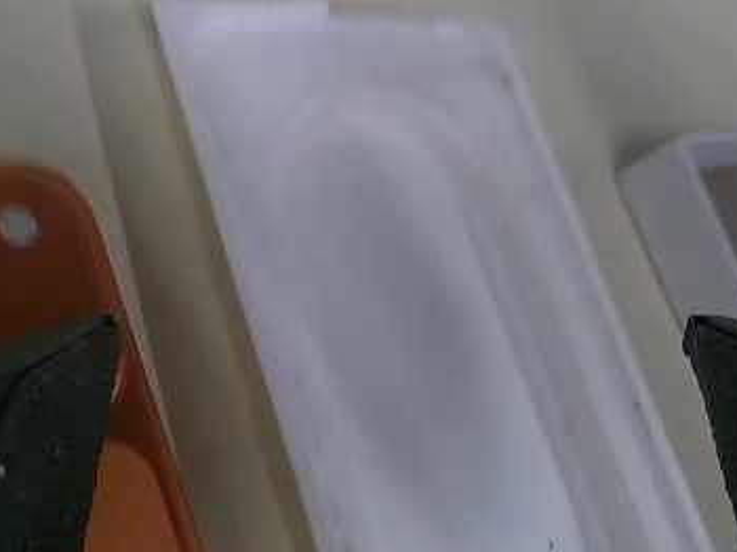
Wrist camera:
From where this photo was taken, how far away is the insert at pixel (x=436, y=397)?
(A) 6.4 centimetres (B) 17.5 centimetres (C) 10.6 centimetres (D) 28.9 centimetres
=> B
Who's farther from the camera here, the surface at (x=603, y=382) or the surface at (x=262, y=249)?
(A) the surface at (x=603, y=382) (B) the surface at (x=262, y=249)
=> A
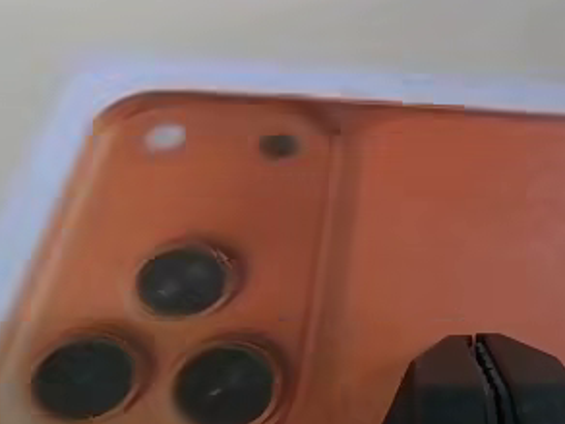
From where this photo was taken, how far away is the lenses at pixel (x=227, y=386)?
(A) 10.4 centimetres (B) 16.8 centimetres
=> A
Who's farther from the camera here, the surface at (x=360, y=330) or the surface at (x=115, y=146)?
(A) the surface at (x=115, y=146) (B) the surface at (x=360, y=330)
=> A
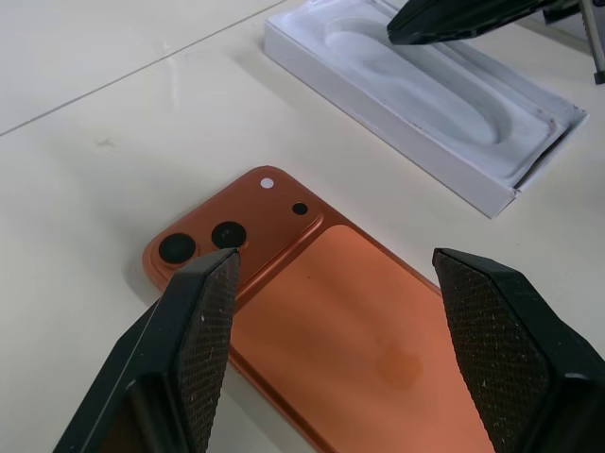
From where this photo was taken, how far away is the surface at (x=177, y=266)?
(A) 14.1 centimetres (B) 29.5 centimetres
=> A
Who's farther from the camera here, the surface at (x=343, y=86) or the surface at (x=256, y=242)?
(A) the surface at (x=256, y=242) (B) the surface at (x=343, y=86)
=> B
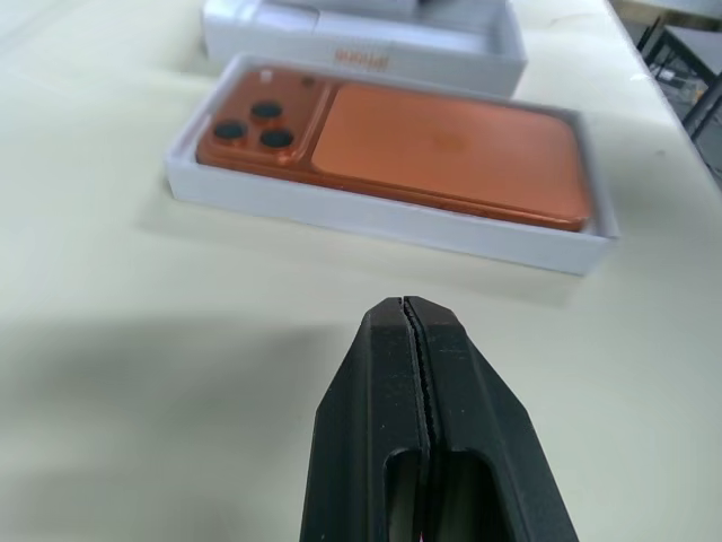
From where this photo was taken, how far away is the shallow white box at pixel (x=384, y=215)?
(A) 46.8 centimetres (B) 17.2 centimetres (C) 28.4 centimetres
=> B
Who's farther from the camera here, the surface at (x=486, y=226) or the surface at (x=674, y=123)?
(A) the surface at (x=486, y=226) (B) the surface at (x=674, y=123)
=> B
